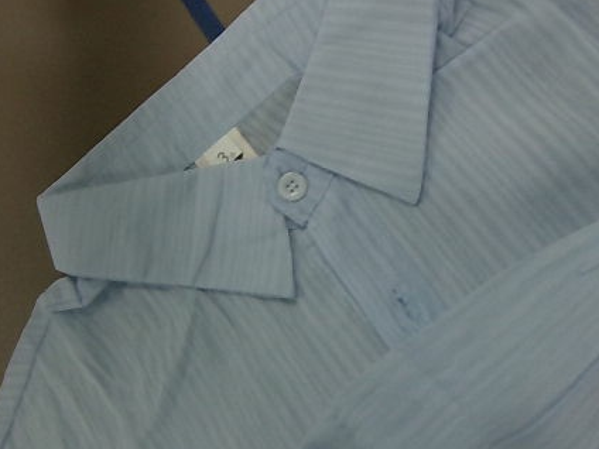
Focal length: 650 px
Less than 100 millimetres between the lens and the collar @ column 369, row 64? no
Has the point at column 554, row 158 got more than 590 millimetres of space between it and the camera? no
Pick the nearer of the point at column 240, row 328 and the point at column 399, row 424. the point at column 399, row 424
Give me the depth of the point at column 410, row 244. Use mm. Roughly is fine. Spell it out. two hundred sixty-four millimetres
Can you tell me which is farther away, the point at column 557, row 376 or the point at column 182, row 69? the point at column 182, row 69
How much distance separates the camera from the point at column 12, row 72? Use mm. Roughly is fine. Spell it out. three hundred thirty-six millimetres
